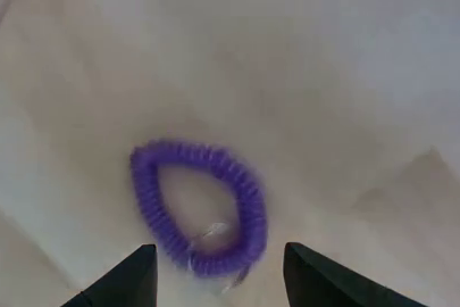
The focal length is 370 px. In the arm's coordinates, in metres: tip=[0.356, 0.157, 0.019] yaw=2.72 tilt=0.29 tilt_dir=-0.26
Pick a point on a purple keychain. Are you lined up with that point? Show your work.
Purple keychain: at (210, 160)
Where the gripper would land: (241, 229)
Error right in the image ≈ -0.012 m
Error up in the image ≈ 0.023 m
Image right, in the arm's axes = (cos(yaw), sin(yaw)) = (cos(2.72), sin(2.72)) = (-0.912, 0.409)
Image up, in the arm's axes = (-sin(yaw), cos(yaw)) = (-0.409, -0.912)
Move = error right · image right + error up · image up = -0.012 · (-0.912, 0.409) + 0.023 · (-0.409, -0.912) = (0.002, -0.026) m
New position = tip + move = (0.356, 0.157) + (0.002, -0.026) = (0.358, 0.131) m
Distance to move = √(0.002² + (-0.026)²) = 0.026 m
Lined up (within 0.02 m)? 0.026 ≥ 0.02, so no
